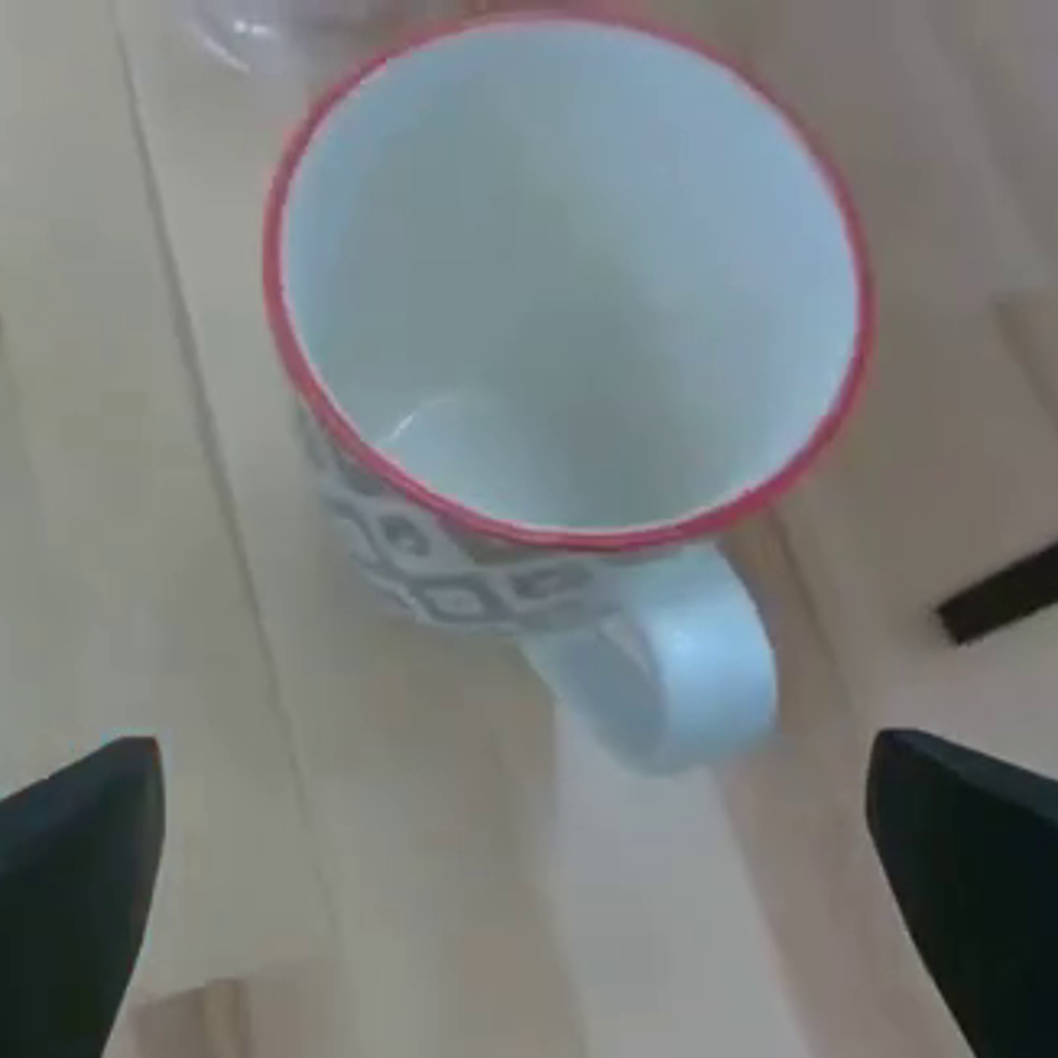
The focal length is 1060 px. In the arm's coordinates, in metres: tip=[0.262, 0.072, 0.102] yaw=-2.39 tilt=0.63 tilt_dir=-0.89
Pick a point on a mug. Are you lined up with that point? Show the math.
Mug: pixel (517, 147)
Going straight down, the gripper lands at: (438, 823)
Offset right in the image ≈ 0.006 m
Offset up in the image ≈ 0.099 m
Image right, in the arm's axes = (cos(yaw), sin(yaw)) = (cos(-2.39), sin(-2.39)) = (-0.731, -0.683)
Image up, in the arm's axes = (-sin(yaw), cos(yaw)) = (0.683, -0.731)
Move = offset right * image right + offset up * image up = 0.006 * (-0.731, -0.683) + 0.099 * (0.683, -0.731) = (0.063, -0.076) m
New position = tip + move = (0.262, 0.072) + (0.063, -0.076) = (0.325, -0.004) m
Length of the move = sqrt(0.063^2 + (-0.076)^2) = 0.099 m
Lined up (within 0.02 m)? 0.099 >= 0.02, so no
